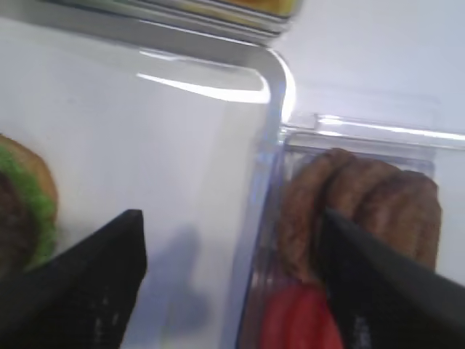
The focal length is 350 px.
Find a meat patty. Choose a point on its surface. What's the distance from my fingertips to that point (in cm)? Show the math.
Where the fingertips would meet: pixel (233, 236), depth ≈ 12.2 cm
Meat patty: pixel (302, 207), depth ≈ 20.7 cm
Ahead = object depth − fingertip depth = 20.7 − 12.2 = 8.5 cm
Right of the fingertips ≈ 4.0 cm
Down from the fingertips ≈ 0.1 cm
Straight-line distance = √(ahead² + right² + down²) = √(8.5² + 4.0² + 0.1²) = 9.4 cm
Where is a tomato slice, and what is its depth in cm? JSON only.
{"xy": [281, 301], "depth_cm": 22.5}
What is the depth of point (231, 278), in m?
0.26
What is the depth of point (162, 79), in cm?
25.3
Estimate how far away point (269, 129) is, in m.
0.25
